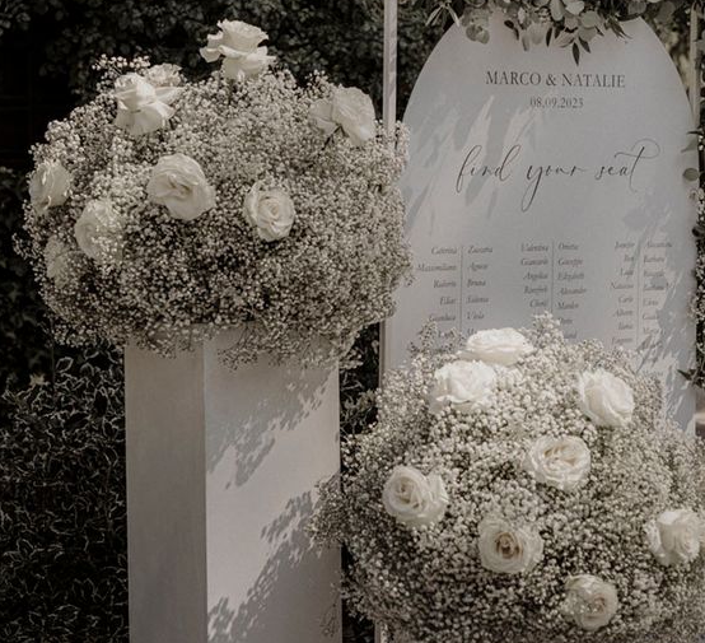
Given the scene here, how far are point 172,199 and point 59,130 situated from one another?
1.50 feet

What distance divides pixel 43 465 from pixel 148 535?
1218 mm

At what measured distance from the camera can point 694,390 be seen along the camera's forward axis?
4.25 metres

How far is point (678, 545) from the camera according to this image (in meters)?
2.91

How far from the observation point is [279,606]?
340 centimetres

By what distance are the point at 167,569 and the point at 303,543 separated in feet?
1.09

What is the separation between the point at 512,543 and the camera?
2.82 meters

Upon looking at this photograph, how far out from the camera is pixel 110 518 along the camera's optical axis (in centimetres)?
443

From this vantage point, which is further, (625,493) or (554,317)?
(554,317)

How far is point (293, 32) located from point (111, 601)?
2.58m

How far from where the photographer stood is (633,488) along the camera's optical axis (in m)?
2.96

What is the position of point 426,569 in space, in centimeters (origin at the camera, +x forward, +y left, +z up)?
(291, -15, -51)

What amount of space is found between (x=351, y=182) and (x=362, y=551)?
2.75ft

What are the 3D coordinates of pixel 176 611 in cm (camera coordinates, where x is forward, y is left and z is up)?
(340, 42, -70)

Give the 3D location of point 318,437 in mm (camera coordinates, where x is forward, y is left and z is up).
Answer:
(3435, 82, -282)

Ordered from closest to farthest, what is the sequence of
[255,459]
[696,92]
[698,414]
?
1. [255,459]
2. [696,92]
3. [698,414]

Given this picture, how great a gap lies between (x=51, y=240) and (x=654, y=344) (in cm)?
179

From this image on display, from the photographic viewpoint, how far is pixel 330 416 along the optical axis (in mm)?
3458

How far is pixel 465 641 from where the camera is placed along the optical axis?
2.90m

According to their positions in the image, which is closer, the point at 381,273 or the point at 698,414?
the point at 381,273

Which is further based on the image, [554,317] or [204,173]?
[554,317]

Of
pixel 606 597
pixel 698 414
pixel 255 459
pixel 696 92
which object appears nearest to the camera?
pixel 606 597

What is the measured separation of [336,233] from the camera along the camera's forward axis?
10.4ft
